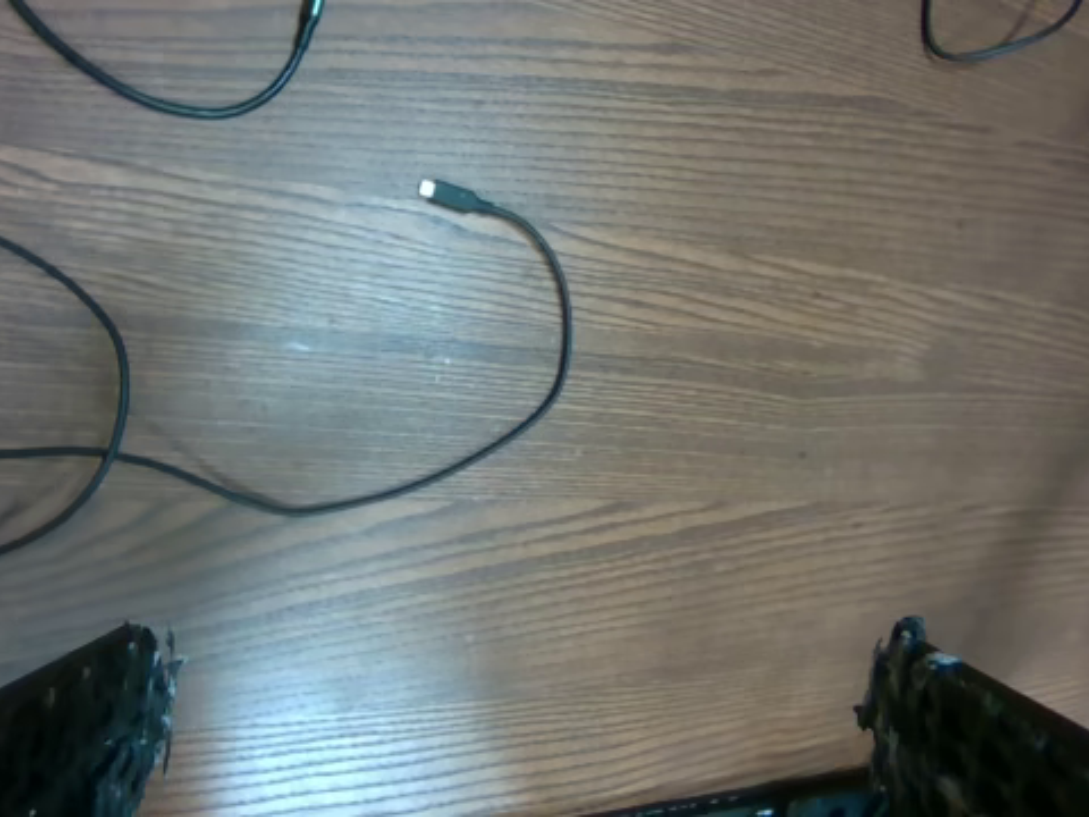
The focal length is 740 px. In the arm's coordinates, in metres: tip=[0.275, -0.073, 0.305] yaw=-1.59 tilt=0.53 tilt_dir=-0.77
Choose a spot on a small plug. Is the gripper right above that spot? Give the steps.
Small plug: at (443, 194)
Where the gripper would land: (302, 429)
Error right in the image ≈ 0.076 m
Error up in the image ≈ 0.127 m
Image right, in the arm's axes = (cos(yaw), sin(yaw)) = (cos(-1.59), sin(-1.59)) = (-0.019, -1.000)
Image up, in the arm's axes = (-sin(yaw), cos(yaw)) = (1.000, -0.019)
Move = error right · image right + error up · image up = 0.076 · (-0.019, -1.000) + 0.127 · (1.000, -0.019) = (0.126, -0.078) m
Target = tip + move = (0.275, -0.073) + (0.126, -0.078) = (0.401, -0.151) m
Length of the move = √(0.126² + (-0.078)²) = 0.148 m
Lined up (within 0.02 m)? 0.148 ≥ 0.02, so no
